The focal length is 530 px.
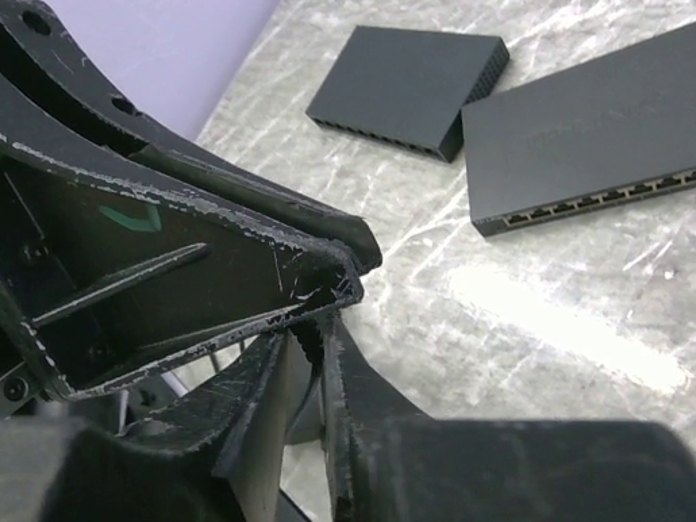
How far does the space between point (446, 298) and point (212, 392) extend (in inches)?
11.97

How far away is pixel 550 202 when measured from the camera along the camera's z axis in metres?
0.338

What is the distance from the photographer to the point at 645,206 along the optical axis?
331 mm

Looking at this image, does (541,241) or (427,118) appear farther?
(427,118)

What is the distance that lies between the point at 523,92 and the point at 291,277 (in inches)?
12.47

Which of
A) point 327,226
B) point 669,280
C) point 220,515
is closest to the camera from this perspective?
point 220,515

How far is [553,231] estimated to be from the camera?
35.6 cm

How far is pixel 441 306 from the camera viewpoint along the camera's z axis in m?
0.380

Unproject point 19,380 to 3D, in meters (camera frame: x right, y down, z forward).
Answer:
(-0.084, 0.030, 0.130)

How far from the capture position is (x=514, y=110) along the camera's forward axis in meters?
0.377

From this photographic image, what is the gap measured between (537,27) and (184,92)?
42.4 centimetres

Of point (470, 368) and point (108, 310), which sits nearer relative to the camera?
point (108, 310)

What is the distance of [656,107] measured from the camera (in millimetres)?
324

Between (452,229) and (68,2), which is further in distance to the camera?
(68,2)

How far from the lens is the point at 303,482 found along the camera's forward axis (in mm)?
387

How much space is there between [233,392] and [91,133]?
8.4 cm

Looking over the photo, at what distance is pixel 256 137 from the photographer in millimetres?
572

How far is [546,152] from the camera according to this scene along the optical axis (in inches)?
13.83

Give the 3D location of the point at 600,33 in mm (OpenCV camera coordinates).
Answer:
(184, -166, 394)

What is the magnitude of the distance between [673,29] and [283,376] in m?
0.349

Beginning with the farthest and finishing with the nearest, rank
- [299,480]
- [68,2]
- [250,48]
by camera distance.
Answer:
[250,48]
[68,2]
[299,480]

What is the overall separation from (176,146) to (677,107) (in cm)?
30.4

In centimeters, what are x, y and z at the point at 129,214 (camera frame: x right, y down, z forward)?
(-5.2, -1.1, 12.3)
